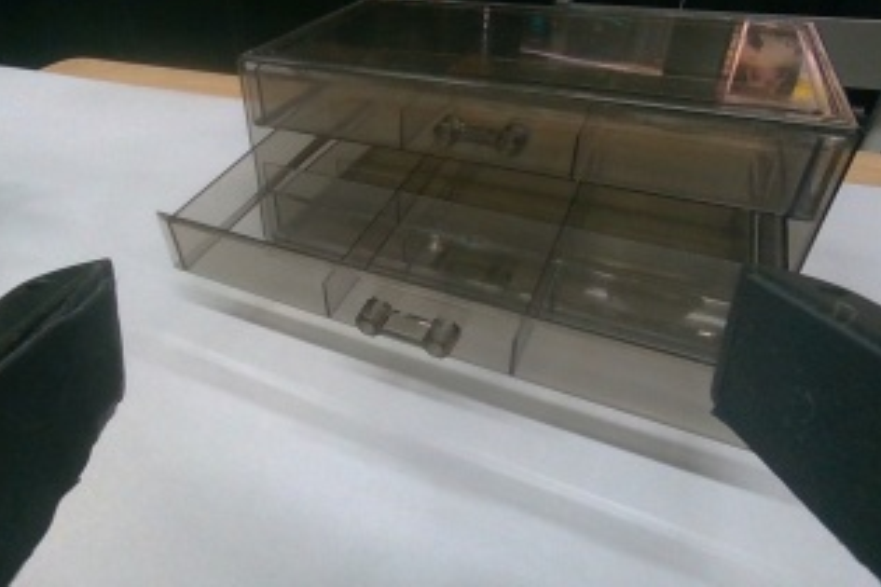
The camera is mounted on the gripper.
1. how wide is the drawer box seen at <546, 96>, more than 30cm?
nope
